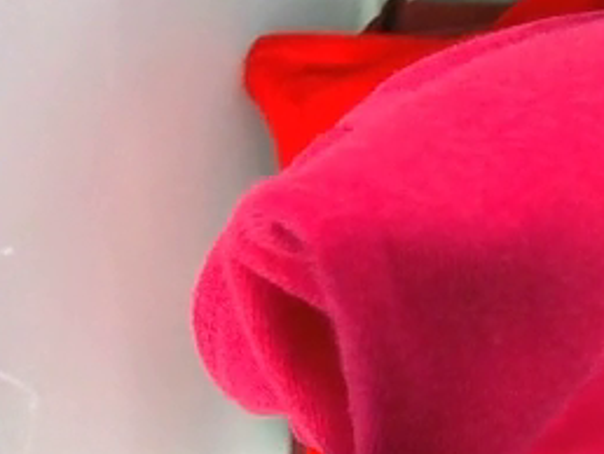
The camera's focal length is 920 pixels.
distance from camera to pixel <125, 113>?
roughly 31.9cm
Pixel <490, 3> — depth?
roughly 36.8cm
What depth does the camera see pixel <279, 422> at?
roughly 39.2cm
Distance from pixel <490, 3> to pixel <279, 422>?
roughly 19.4cm
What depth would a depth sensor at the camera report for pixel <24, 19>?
roughly 28.5cm
